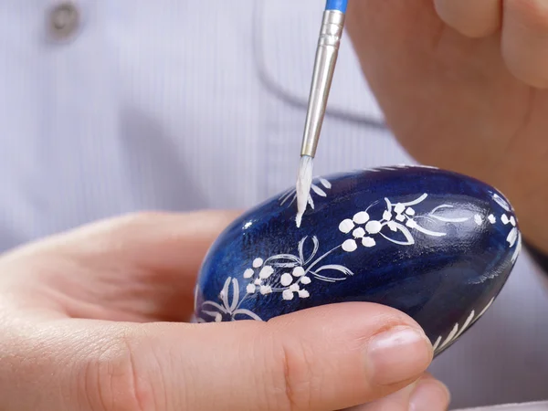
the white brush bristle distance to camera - 7 in
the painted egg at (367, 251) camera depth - 7 in
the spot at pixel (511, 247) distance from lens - 7 in
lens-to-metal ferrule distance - 7 in
